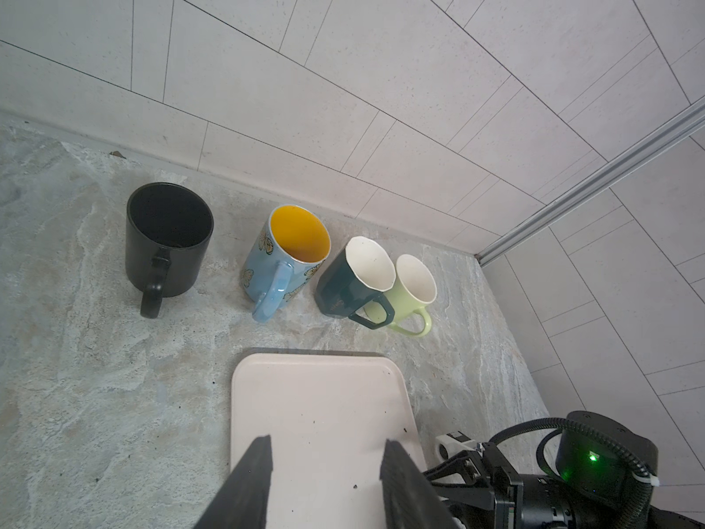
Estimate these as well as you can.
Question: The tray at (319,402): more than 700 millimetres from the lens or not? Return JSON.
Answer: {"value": false}

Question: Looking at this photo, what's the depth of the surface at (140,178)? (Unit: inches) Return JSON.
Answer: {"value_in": 16}

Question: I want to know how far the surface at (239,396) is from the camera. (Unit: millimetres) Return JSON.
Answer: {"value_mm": 323}

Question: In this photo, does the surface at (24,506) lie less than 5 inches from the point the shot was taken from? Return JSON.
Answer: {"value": false}

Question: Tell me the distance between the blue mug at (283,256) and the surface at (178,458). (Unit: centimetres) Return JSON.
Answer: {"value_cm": 21}

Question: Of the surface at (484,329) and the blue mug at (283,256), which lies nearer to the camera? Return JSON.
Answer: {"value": "blue mug at (283,256)"}

